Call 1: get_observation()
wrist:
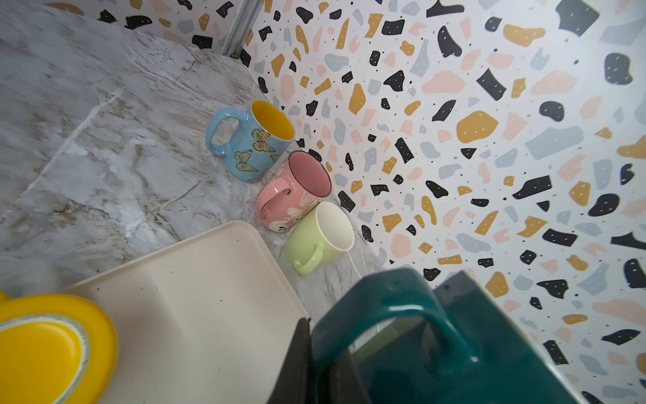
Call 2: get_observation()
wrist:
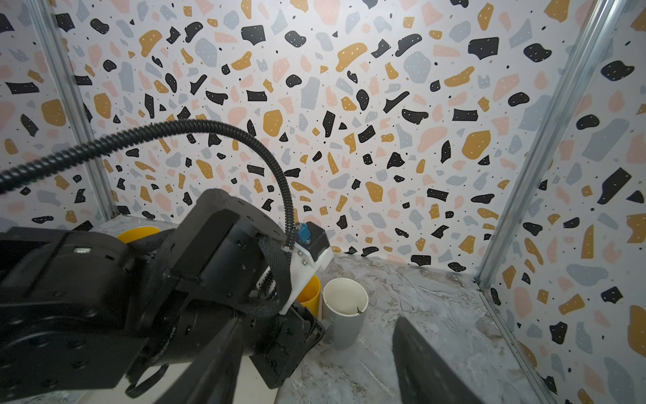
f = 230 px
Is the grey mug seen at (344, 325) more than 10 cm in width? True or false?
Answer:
False.
